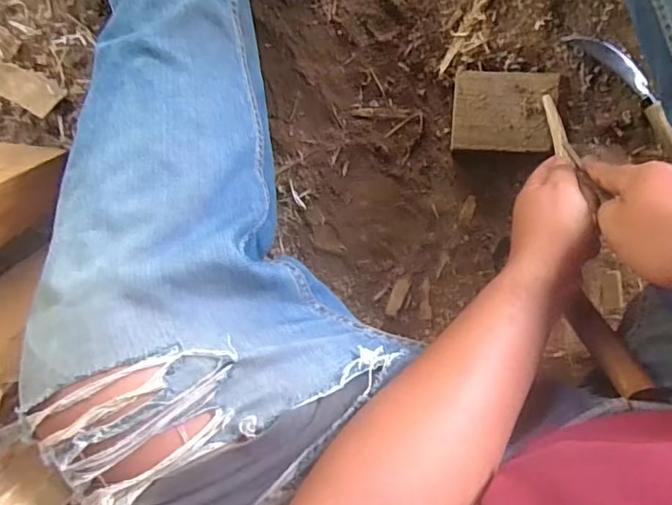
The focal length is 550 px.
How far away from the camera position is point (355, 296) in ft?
2.126

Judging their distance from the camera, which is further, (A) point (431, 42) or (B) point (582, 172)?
(A) point (431, 42)

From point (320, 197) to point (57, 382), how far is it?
1.194ft

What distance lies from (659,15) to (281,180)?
403 millimetres

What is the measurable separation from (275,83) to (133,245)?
0.318 meters

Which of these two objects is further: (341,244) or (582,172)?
(341,244)

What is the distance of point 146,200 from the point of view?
1.325ft

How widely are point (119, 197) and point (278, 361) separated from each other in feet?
0.535

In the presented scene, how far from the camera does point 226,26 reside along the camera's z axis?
496 mm

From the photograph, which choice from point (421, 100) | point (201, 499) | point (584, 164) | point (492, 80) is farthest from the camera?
point (421, 100)

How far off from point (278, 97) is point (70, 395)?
0.400 meters

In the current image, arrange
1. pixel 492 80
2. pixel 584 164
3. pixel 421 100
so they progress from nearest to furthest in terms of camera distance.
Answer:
pixel 584 164 → pixel 492 80 → pixel 421 100

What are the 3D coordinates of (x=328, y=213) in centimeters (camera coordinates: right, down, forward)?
(-0.8, -4.5, 64.9)

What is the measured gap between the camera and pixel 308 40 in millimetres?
625

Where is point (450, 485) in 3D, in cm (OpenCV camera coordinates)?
(6.7, 13.7, 32.0)

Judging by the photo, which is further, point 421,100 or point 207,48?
point 421,100

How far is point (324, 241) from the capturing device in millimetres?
647

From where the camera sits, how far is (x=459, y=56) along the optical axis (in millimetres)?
614

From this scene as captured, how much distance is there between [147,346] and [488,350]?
22.0cm

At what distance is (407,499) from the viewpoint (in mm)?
310

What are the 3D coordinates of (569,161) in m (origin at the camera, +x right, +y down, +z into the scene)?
(0.208, -0.081, 0.477)

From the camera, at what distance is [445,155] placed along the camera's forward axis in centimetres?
63.7

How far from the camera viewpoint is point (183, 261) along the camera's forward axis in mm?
379
